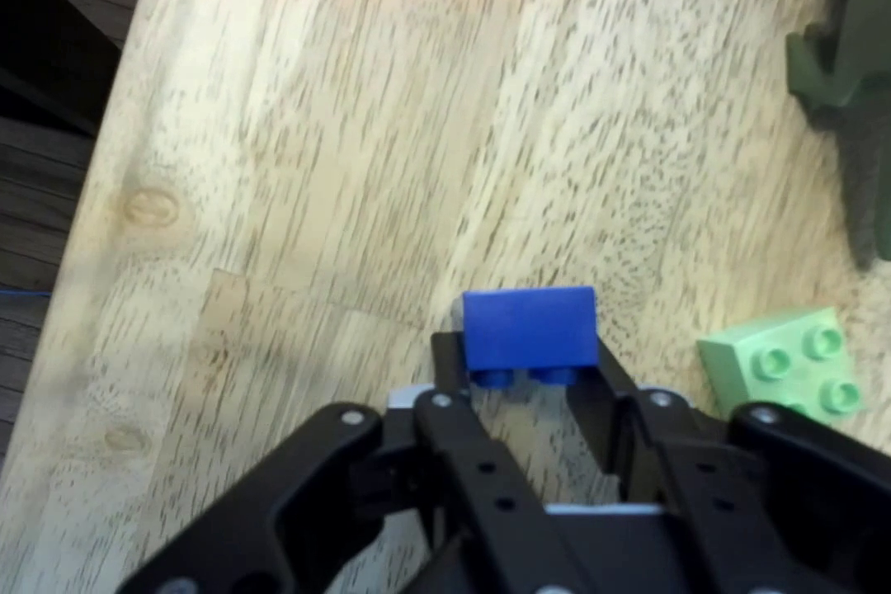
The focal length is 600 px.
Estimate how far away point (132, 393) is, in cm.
17.6
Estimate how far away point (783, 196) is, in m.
0.184
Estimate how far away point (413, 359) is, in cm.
18.0
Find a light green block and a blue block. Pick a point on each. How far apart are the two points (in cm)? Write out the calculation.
Light green block: at (776, 360), depth ~ 16.6 cm
Blue block: at (530, 332), depth ~ 14.7 cm
Gap across the image ~ 7.1 cm
Depth gap = 16.6 - 14.7 = 1.9 cm
Straight-line distance = sqrt(gap across the image**2 + depth gap**2) = sqrt(7.1**2 + 1.9**2) = 7.3 cm
